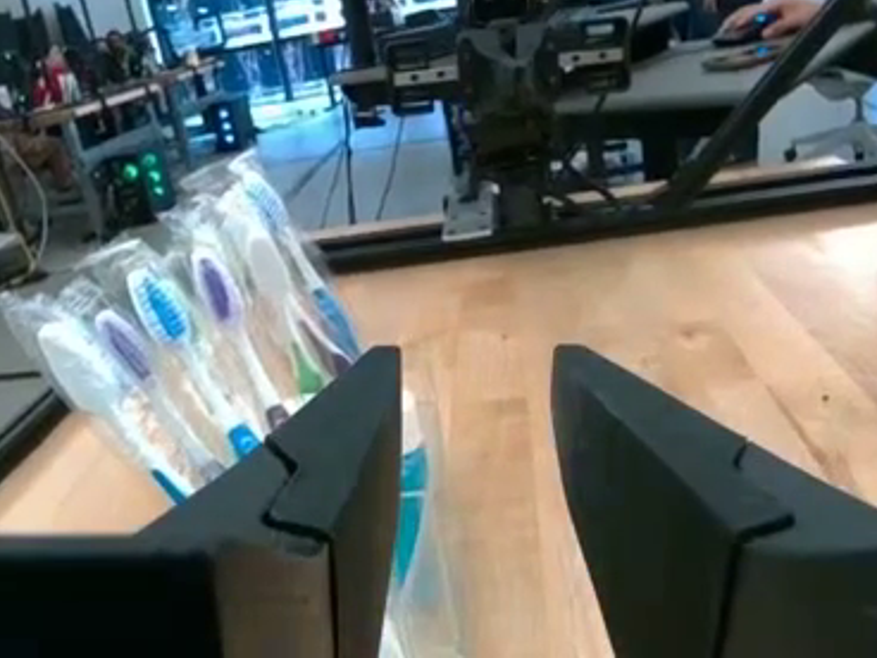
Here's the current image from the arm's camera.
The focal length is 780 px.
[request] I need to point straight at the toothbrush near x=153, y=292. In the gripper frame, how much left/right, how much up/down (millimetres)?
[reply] left by 94 millimeters, down by 50 millimeters
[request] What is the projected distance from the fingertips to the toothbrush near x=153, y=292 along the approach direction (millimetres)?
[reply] 140 millimeters
